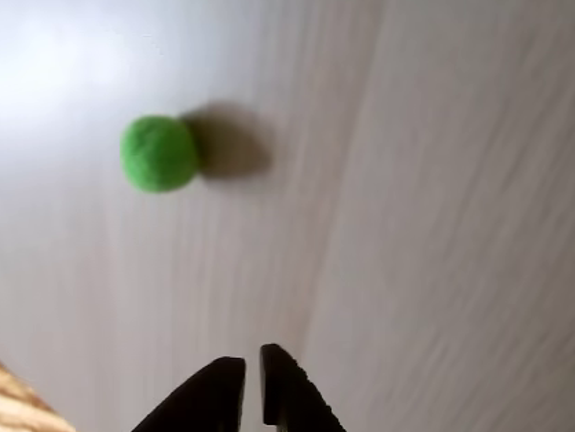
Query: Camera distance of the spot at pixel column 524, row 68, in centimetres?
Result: 21.3
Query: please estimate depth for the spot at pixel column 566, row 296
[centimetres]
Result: 24.9
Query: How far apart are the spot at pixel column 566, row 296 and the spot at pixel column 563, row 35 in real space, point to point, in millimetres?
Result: 91
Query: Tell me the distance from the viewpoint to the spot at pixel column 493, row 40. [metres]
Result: 0.214
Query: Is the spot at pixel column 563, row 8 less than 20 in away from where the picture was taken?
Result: yes
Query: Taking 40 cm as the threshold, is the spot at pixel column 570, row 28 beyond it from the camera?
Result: no
